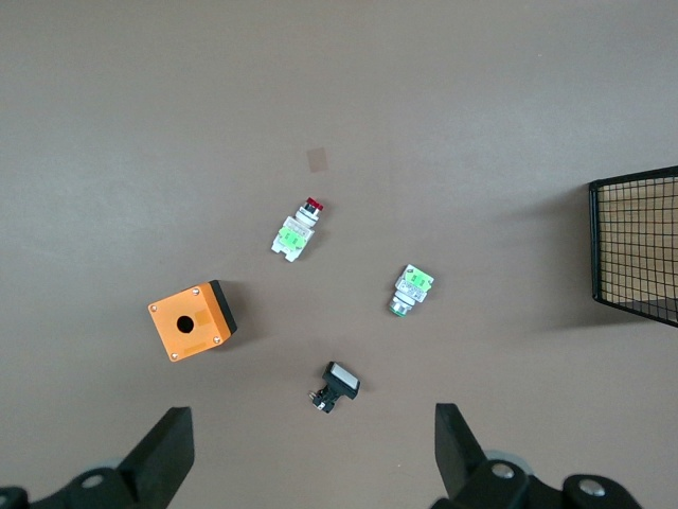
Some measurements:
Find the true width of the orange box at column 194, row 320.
8.9 cm
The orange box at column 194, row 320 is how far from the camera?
49.5 cm
